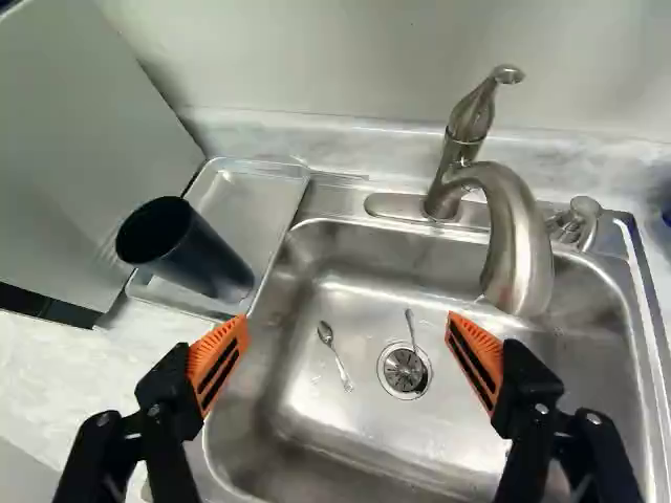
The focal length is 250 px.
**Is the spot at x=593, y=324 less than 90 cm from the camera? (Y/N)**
Y.

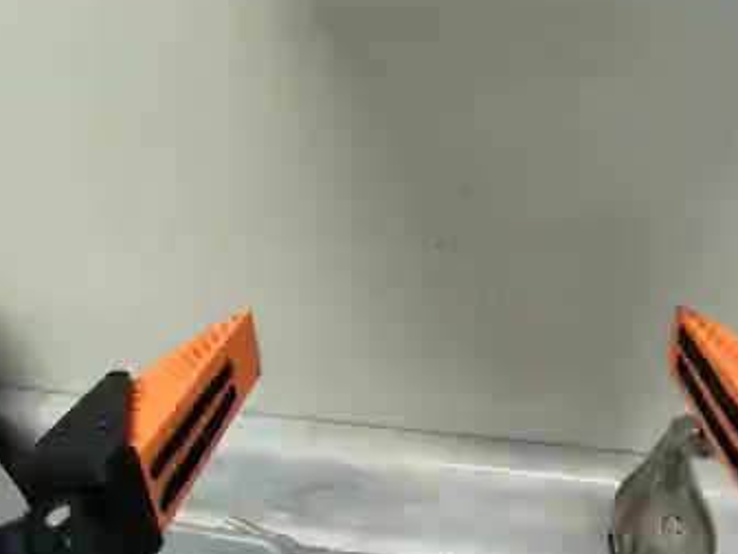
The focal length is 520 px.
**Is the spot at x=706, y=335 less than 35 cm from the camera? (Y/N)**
Y.

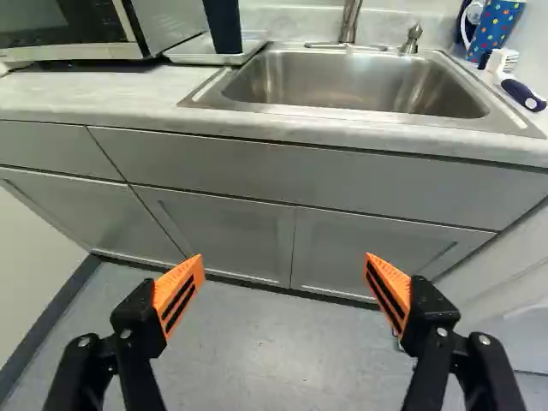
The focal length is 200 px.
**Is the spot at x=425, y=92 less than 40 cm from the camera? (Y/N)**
N.

